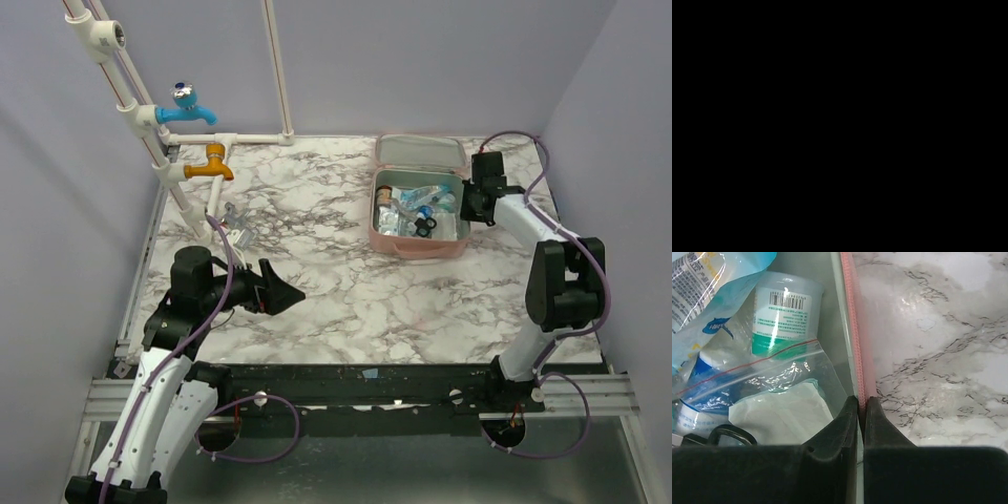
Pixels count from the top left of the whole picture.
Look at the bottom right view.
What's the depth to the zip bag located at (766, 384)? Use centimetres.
16.9 cm
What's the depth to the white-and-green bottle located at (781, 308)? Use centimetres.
16.2 cm
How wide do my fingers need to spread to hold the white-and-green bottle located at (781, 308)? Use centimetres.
4.2 cm
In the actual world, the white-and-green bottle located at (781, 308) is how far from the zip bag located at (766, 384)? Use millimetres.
52 mm
